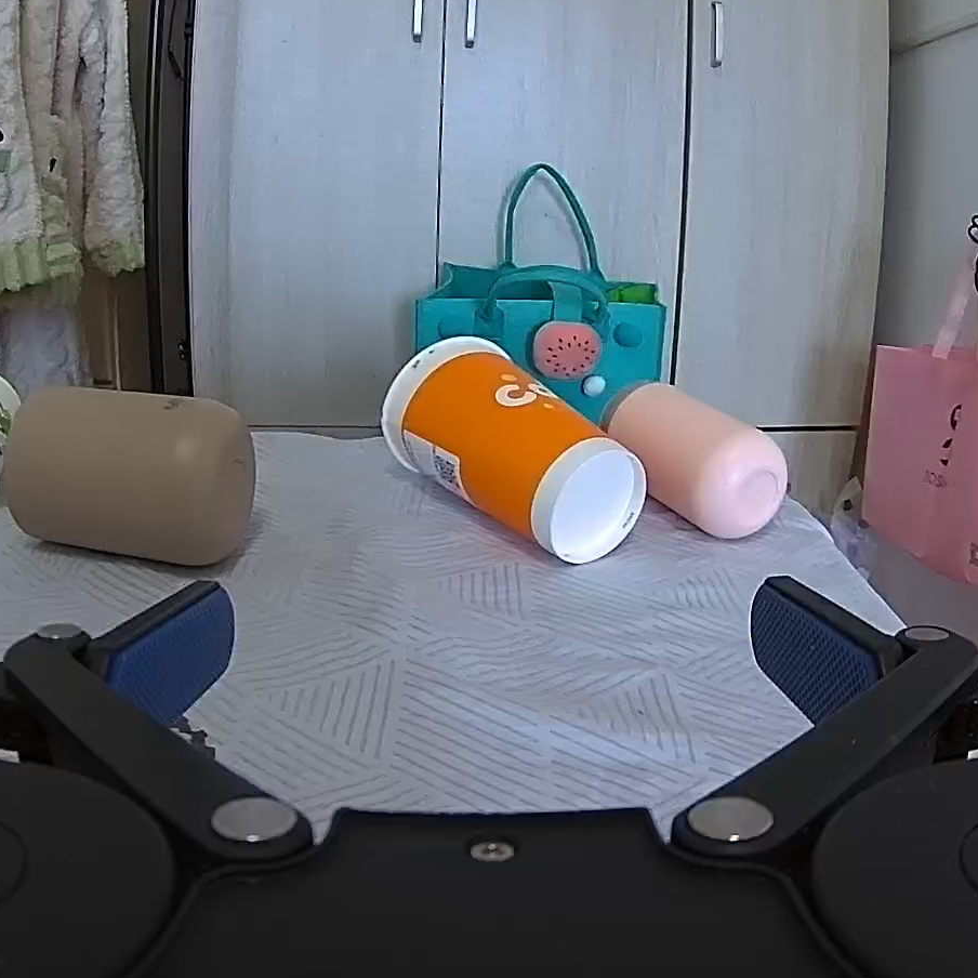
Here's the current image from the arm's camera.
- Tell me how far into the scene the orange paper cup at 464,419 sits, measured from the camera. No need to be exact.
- about 40 cm
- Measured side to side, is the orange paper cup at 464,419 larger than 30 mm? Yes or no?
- yes
